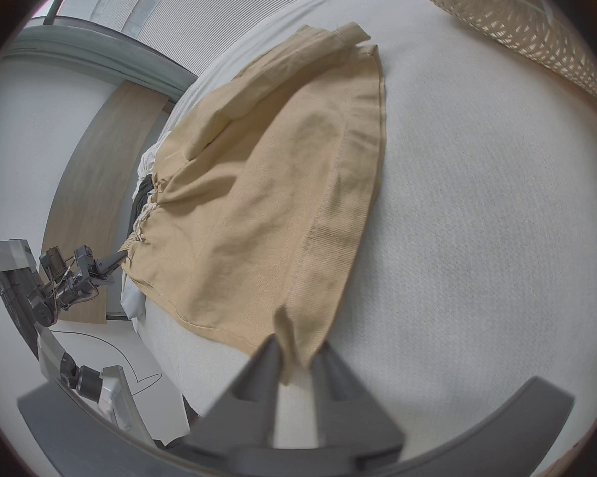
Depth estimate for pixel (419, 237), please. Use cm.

approx. 7.1 centimetres

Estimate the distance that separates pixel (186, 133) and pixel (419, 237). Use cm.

approx. 34.8 centimetres

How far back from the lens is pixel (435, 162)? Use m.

approx. 0.070 metres

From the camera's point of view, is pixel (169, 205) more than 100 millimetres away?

yes

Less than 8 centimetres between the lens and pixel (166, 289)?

no

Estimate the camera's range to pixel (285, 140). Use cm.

approx. 10.5 centimetres

